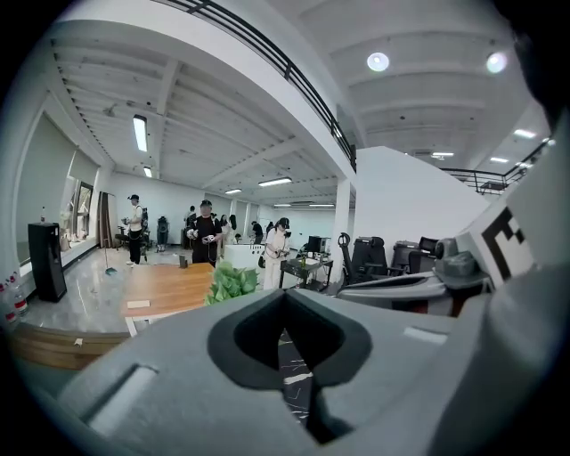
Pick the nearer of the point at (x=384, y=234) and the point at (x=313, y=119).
The point at (x=313, y=119)

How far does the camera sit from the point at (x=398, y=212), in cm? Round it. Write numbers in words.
Three hundred centimetres

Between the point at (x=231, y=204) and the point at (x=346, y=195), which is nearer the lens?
The point at (x=346, y=195)

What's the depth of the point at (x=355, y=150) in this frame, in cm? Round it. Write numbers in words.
Three hundred ninety-three centimetres

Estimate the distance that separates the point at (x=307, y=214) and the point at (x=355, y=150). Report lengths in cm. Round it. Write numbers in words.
Three hundred twenty-three centimetres

